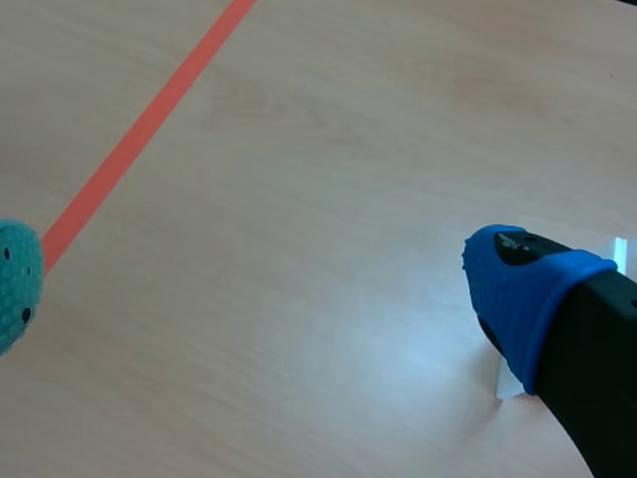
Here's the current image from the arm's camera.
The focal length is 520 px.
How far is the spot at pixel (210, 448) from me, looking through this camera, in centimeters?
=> ~30.6 cm
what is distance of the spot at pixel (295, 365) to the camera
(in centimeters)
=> ~33.5 cm
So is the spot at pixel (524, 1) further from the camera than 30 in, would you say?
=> no
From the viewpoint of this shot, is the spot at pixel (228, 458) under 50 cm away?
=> yes
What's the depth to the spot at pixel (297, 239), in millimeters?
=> ~379 mm
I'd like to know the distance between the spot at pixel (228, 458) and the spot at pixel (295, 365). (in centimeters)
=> ~6.8 cm
